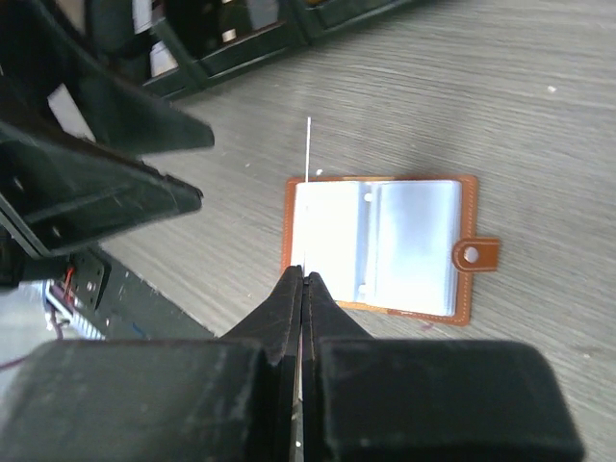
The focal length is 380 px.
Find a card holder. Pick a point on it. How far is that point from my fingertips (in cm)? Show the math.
Where the fingertips would meet: pixel (302, 276), depth ≈ 14.9 cm
Card holder: pixel (392, 244), depth ≈ 27.7 cm
Ahead = object depth − fingertip depth = 27.7 − 14.9 = 12.8 cm
Right of the fingertips ≈ 6.4 cm
Down from the fingertips ≈ -0.7 cm
Total distance = √(ahead² + right² + down²) = √(12.8² + 6.4² + (-0.7)²) = 14.3 cm
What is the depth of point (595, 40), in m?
0.223
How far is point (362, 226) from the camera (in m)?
0.290
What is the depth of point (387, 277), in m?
0.279
